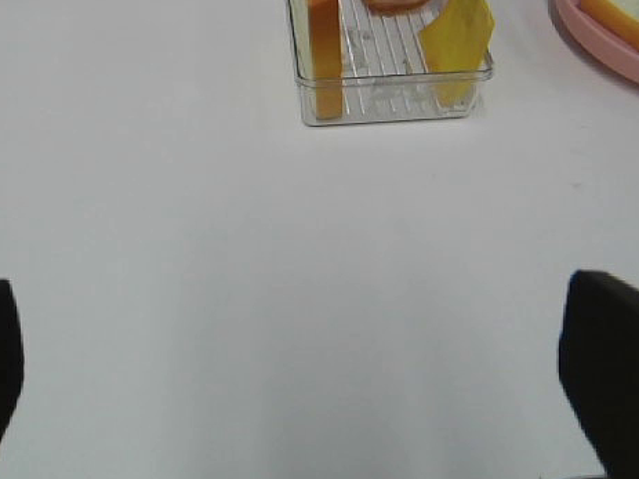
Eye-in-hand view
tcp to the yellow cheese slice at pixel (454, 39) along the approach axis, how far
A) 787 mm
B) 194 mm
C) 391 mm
C
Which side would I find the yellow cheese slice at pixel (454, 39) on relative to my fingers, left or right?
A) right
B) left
A
